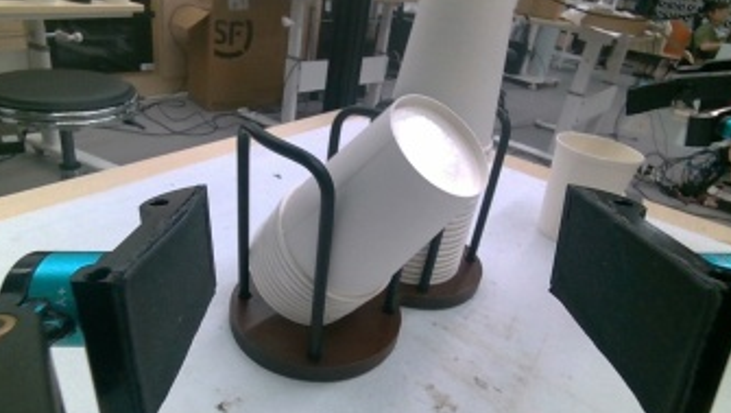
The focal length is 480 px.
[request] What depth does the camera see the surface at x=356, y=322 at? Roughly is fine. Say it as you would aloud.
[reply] Eleven inches
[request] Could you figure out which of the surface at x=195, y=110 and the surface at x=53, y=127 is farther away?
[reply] The surface at x=195, y=110
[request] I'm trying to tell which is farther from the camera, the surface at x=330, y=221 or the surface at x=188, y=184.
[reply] The surface at x=188, y=184
